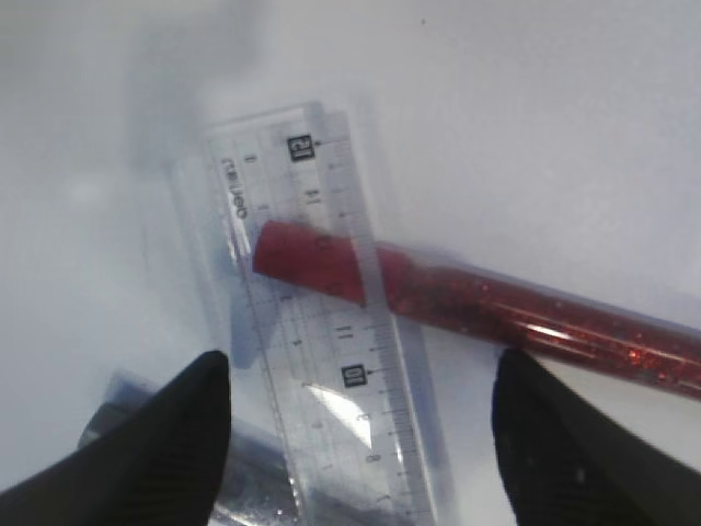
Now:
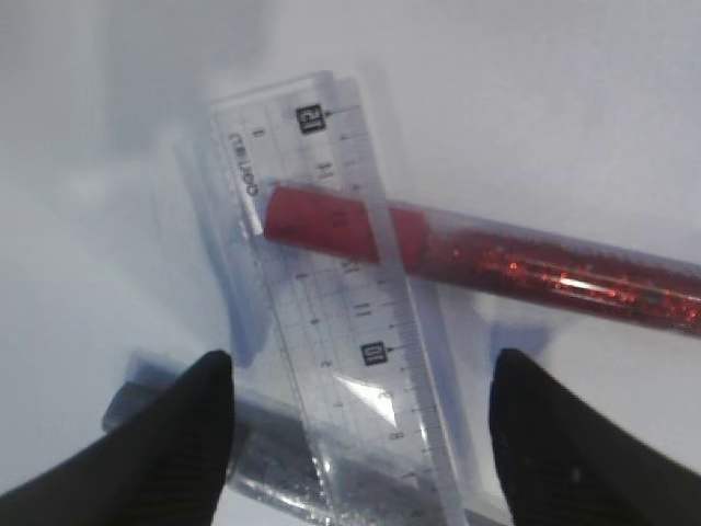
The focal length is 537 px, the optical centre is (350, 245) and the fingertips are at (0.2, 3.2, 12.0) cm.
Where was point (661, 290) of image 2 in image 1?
[624, 341]
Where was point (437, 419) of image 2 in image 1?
[414, 442]
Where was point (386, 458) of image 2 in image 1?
[361, 480]
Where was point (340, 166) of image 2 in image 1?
[327, 194]
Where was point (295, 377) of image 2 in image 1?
[275, 397]
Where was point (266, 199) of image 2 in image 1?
[256, 228]
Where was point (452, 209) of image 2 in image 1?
[436, 250]
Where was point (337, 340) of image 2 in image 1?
[319, 363]
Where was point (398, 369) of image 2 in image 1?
[377, 393]
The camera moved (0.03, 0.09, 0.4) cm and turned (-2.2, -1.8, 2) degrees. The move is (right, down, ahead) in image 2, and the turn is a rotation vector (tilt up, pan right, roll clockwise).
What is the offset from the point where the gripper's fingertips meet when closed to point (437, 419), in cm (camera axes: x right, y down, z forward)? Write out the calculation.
Match in image 1: (414, 442)
Lens distortion: small
Without the rotation = (414, 442) rotated by (2.2, 1.8, -2) degrees = (437, 417)
Disparity in y = 417 − 419 = -2 px, too small to triangulate
Estimated depth ≈ 12.4 cm
Right of the camera = (x − centre x) × depth ÷ focal length = (437 − 350) × 12.4 ÷ 537 = 2.0 cm
Down from the camera = (y − centre y) × depth ÷ focal length = (419 − 245) × 12.4 ÷ 537 = 4.0 cm
Offset = (right, down, depth) − fingertips = (2.0, 4.0, 12.4) − (0.2, 3.2, 12.0) = (1.8, 0.8, 0.4) cm
Between the fingers? yes
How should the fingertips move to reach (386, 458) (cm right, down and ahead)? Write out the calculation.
Match in image 1: (361, 480)
Lens distortion: small
Without the rotation = (361, 480) rotated by (2.2, 1.8, -2) degrees = (385, 455)
Disparity in y = 455 − 458 = -3 px, too small to triangulate
Estimated depth ≈ 12.8 cm
Right of the camera = (x − centre x) × depth ÷ focal length = (386 − 350) × 12.8 ÷ 537 = 0.9 cm
Down from the camera = (y − centre y) × depth ÷ focal length = (458 − 245) × 12.8 ÷ 537 = 5.1 cm
Offset = (right, down, depth) − fingertips = (0.9, 5.1, 12.8) − (0.2, 3.2, 12.0) = (0.7, 1.9, 0.8) cm
Between the fingers? no
